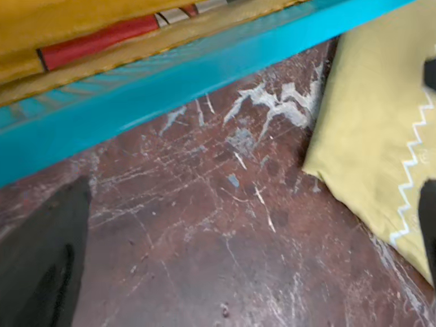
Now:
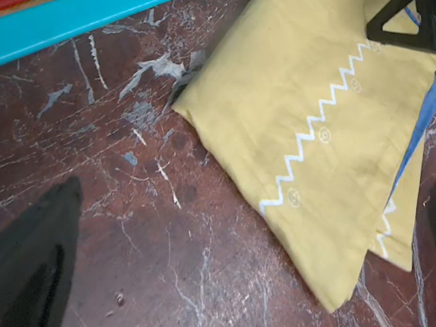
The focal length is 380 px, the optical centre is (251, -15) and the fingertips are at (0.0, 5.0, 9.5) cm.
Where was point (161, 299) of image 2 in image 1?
[259, 316]
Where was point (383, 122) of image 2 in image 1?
out of view
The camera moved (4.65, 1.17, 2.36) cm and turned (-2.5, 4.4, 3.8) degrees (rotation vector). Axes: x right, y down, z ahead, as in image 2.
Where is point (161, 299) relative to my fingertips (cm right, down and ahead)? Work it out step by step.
Same point in image 1: (259, 316)
Lens distortion: small
Without the rotation = (259, 316) rotated by (2.5, -4.4, -3.8) degrees = (251, 287)
Shift in x = 251 − 161 = 90 px
Pixels from centre = 251 − 251 = 0 px
Depth = (focal length × move right − pixels from centre × move ahead) / shift = (380 × 4.65 − 0 × 2.36) / 90 = (1767 − 0) / 90 = 1767 / 90 = 19.6 cm
Right of the camera ≈ -4.7 cm
Down from the camera ≈ 15.2 cm
Offset = (right, down, depth) − fingertips = (-4.7, 15.2, 19.6) − (0.0, 5.0, 9.5) = (-4.7, 10.2, 10.1) cm
Between the fingers? no
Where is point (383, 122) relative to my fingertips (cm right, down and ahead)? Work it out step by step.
Same point in image 1: out of view, so can't triangulate
Depth ≈ 31.1 cm
Right of the camera ≈ 10.8 cm
Down from the camera ≈ 10.5 cm
Offset = (right, down, depth) − fingertips = (10.8, 10.5, 31.1) − (0.0, 5.0, 9.5) = (10.8, 5.5, 21.6) cm
Between the fingers? no
